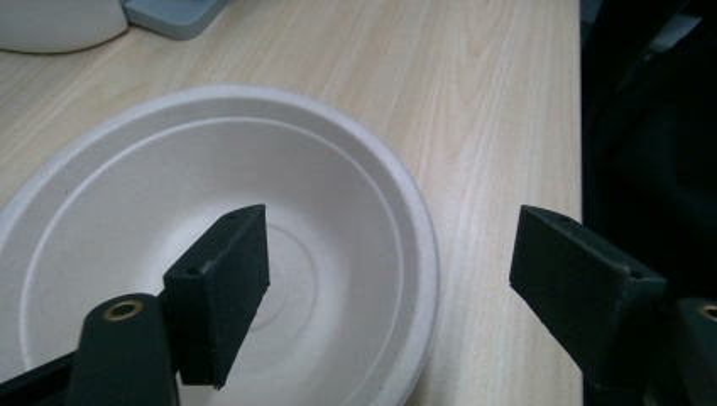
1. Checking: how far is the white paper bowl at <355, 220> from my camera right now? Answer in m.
0.144 m
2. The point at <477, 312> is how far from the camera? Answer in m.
0.156 m
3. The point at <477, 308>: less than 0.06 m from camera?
no
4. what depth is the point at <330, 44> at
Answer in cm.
22.4 cm
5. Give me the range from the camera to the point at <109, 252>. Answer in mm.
131 mm
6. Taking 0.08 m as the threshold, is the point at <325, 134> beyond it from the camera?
yes
